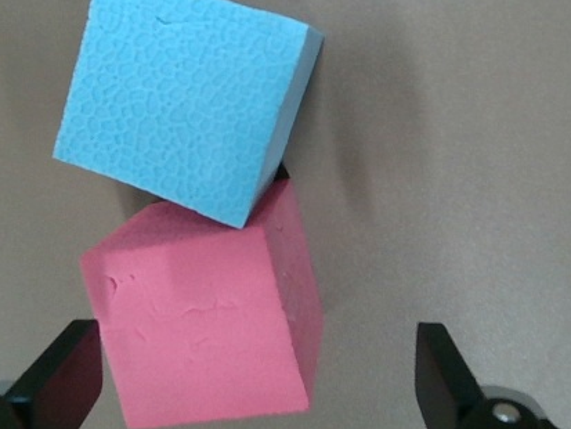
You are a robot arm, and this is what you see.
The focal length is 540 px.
If this photo were rotated 180 degrees, which would then sit nearer the bottom edge, the light blue block near column 183, row 111 or the red block near column 209, row 324? Answer: the light blue block
Viewing this photo on a small screen that starts at the top and scrolls down, which of the light blue block near column 183, row 111 or the red block near column 209, row 324 comes into view last? Answer: the red block
In a right-to-left scan of the image, is the light blue block near column 183, row 111 met after or before the midpoint? Answer: after
